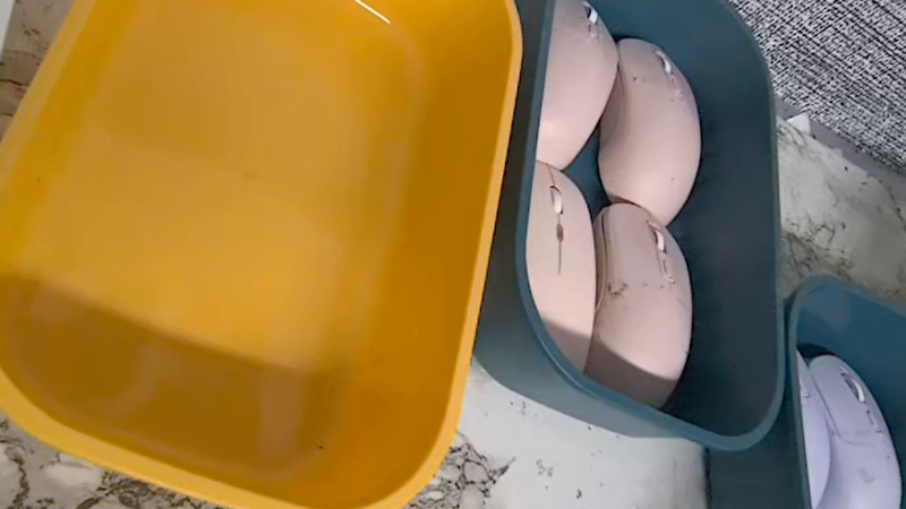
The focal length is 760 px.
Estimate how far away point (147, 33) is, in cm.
30.6
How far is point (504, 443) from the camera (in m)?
0.34
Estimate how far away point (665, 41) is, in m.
0.44
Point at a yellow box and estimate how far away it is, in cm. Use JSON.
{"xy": [251, 226], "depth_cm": 30.7}
